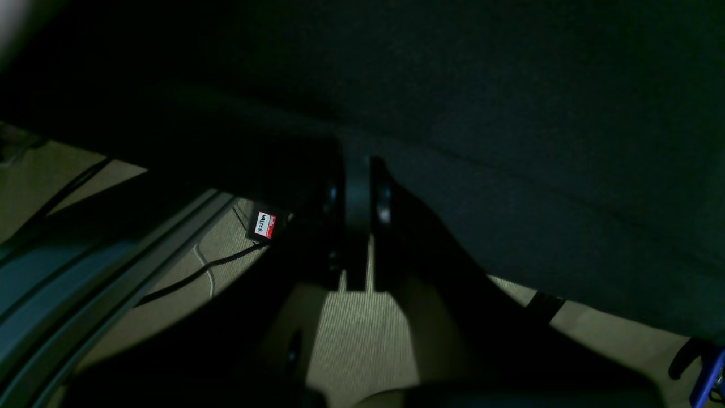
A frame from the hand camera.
From where the picture was taken, the surface at (716,213) is about 6.5 inches away.
From where the picture was taken, the surface at (656,268) is about 7.0 inches away.
From where the picture was taken, the surface at (26,328) is about 5.6 inches away.
From where the picture was taken, the surface at (391,144) is about 5.8 inches away.
From where the picture was taken, the surface at (587,289) is about 7.2 inches away.
From where the picture was taken, the surface at (620,105) is about 5.6 inches away.
The distance from the camera to the surface at (521,209) is 6.4 inches.
